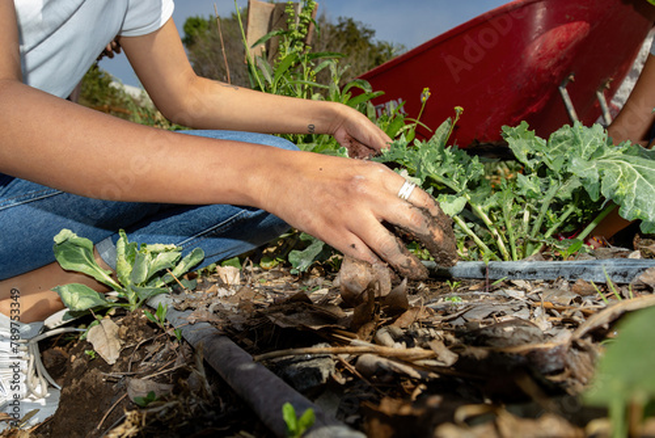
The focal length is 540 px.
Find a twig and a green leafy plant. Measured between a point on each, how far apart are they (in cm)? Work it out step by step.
Twig: pixel (353, 350), depth ≈ 39.9 cm
Green leafy plant: pixel (129, 273), depth ≈ 57.5 cm
Gap in the image plane ≈ 23.3 cm
Depth gap = 57.5 - 39.9 = 17.6 cm
Total distance = √(gap in the image plane² + depth gap²) = √(23.3² + 17.6²) = 29.2 cm
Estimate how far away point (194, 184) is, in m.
0.463
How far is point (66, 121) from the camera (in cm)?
44.5
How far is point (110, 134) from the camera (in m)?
0.449
